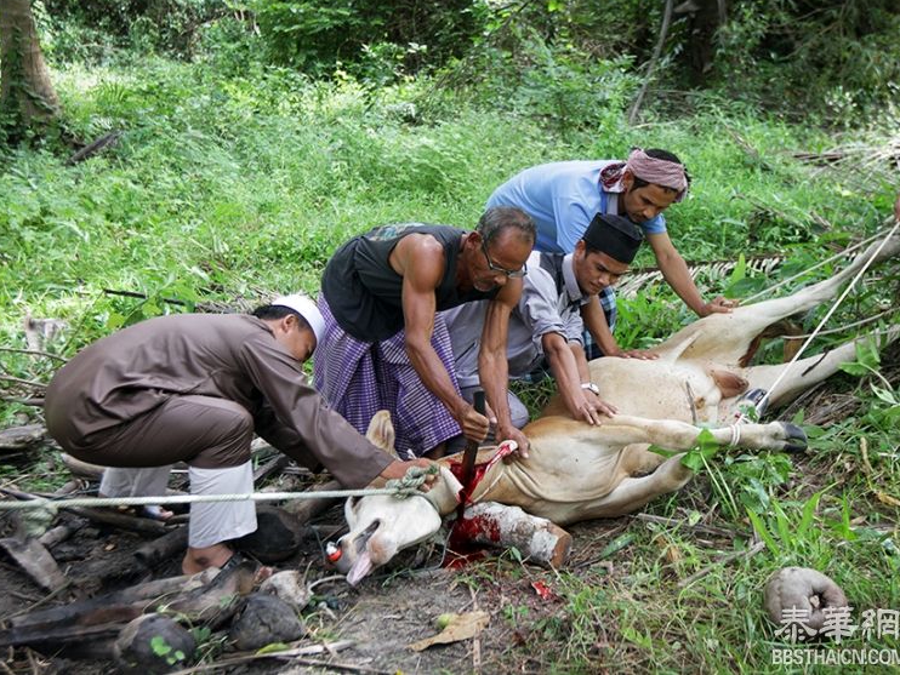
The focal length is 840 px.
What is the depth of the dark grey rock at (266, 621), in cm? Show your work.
Edge pixels: (228, 633), (305, 633)
True size ≈ 24.5 cm
Size in the image = 305 - 228 = 77 px
Distance = focal length × true size / size in the image = 840 × 24.5 / 77 = 267.3 cm
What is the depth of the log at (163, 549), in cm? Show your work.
Edge pixels: (135, 559), (187, 532)
True size ≈ 22.5 cm
Size in the image = √((187 - 135)² + (559 - 532)²) = 59 px
Distance = focal length × true size / size in the image = 840 × 22.5 / 59 = 320.3 cm
